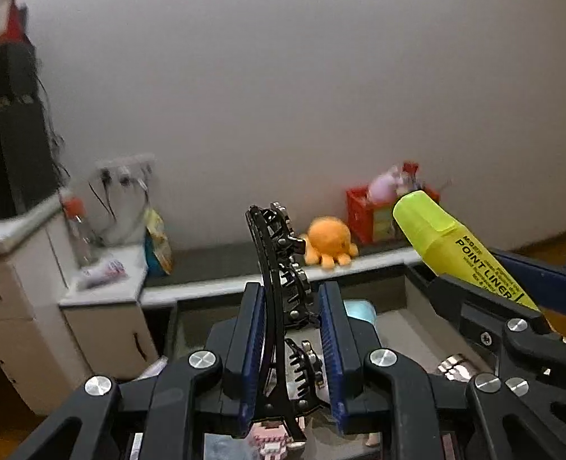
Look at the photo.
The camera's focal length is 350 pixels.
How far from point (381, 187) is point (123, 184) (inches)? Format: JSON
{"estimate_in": 37.9}
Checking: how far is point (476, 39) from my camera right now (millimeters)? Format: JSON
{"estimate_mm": 1214}
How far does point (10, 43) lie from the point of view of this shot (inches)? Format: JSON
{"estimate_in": 28.6}
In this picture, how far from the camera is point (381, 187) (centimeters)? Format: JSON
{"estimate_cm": 122.1}
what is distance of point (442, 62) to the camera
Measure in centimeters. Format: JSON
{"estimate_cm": 123.6}
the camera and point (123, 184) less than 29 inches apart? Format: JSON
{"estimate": false}
